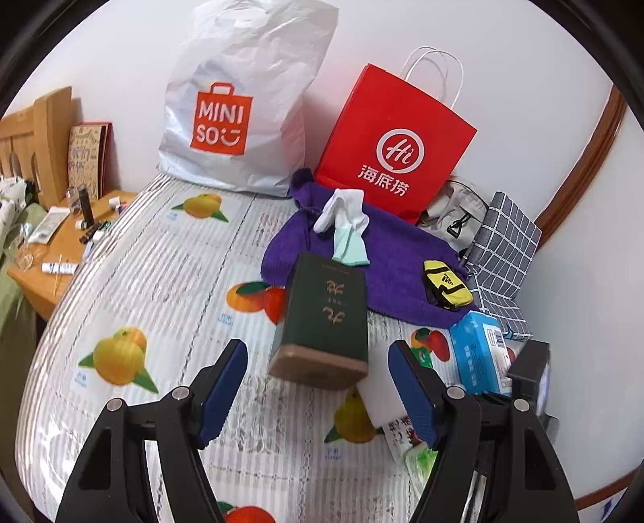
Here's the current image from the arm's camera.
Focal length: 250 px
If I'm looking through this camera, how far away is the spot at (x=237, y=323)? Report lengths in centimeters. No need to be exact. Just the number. 25
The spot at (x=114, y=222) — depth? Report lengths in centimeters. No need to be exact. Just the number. 25
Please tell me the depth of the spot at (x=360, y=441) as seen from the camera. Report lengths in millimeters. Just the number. 208
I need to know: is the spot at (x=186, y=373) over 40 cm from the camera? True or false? False
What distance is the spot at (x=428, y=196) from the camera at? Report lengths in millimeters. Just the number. 426
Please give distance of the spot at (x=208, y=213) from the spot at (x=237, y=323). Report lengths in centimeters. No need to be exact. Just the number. 18
